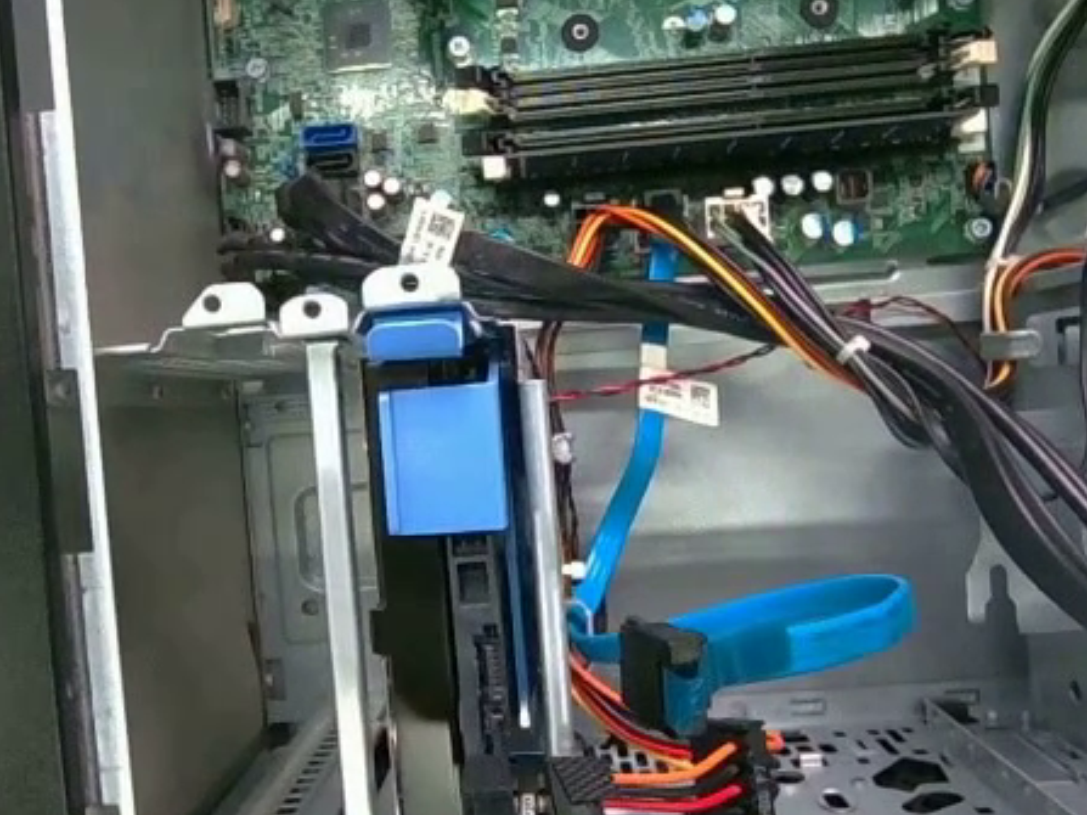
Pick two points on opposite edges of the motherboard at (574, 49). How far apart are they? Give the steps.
Real size ≈ 23.9 cm
Endpoints: (212, 49), (988, 49)
Size in pixels = 988 - 212 = 776 px
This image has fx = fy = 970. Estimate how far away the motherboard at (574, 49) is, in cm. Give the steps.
Depth = focal length × real size / size in pixels = 970 × 23.9 / 776 = 29.9 cm
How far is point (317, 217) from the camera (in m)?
0.265
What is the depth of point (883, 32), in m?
0.301
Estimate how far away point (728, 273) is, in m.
0.255
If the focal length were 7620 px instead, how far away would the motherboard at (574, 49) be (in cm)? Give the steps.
Depth = focal length × real size / size in pixels = 7620 × 23.9 / 776 = 234.7 cm
